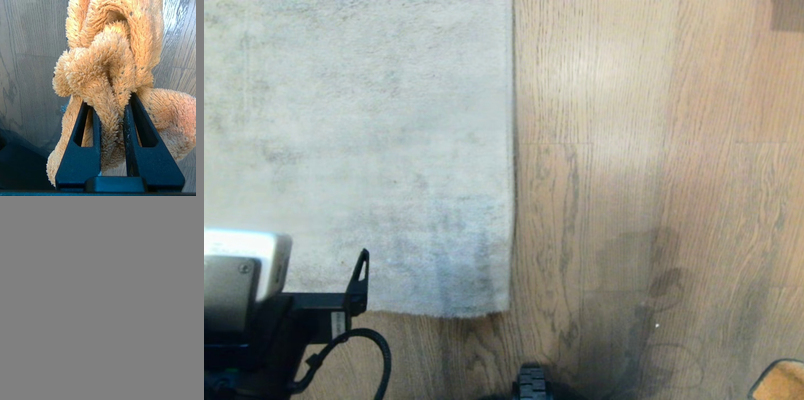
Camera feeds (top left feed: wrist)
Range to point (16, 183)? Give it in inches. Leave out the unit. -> 13.7
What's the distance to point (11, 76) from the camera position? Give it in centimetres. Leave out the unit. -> 45.1
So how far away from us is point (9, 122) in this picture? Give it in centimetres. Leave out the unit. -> 51.2
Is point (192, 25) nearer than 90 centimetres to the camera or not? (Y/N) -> Y.
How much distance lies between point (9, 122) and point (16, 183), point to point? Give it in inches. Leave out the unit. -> 8.5
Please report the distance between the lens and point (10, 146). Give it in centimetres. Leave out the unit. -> 48.3
